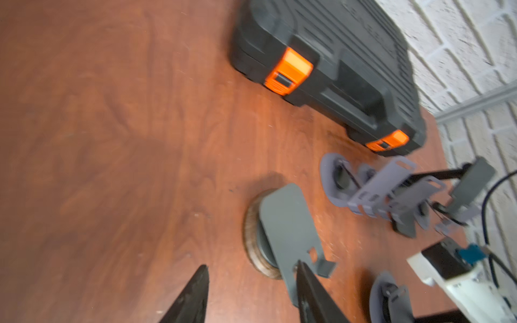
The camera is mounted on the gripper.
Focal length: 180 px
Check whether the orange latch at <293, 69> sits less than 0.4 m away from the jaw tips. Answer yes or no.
Yes
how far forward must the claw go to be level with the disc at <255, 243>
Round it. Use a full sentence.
Only counting the approach direction, the disc at <255, 243> is forward of the fingertip plane by 0.07 m.
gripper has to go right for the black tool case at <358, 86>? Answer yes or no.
Yes
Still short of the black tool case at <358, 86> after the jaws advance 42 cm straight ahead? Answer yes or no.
No
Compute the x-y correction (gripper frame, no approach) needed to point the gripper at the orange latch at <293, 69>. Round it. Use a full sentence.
To center the orange latch at <293, 69> on the tool axis, the gripper moves 0.05 m right and 0.09 m up.
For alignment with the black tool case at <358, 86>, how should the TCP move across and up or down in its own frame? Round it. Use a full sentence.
The sideways and vertical offset from the gripper's axis to the black tool case at <358, 86> is 0.16 m right and 0.07 m up.
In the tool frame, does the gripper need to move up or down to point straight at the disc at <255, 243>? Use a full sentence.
For pointing at the disc at <255, 243>, the required vertical shift in the tool frame is down.
